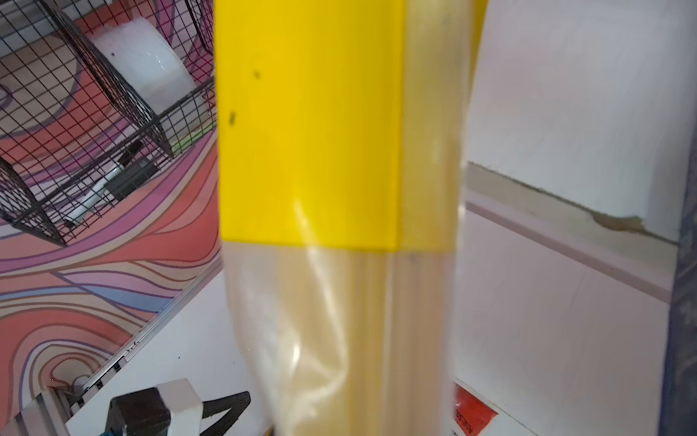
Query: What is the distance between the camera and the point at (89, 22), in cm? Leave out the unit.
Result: 33
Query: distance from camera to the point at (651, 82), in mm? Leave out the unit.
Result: 169
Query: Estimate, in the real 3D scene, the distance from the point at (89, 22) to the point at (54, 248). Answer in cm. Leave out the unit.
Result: 26
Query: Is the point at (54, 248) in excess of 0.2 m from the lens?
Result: yes
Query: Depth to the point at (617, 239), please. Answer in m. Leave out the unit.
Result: 0.13
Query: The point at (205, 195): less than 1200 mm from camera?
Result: yes
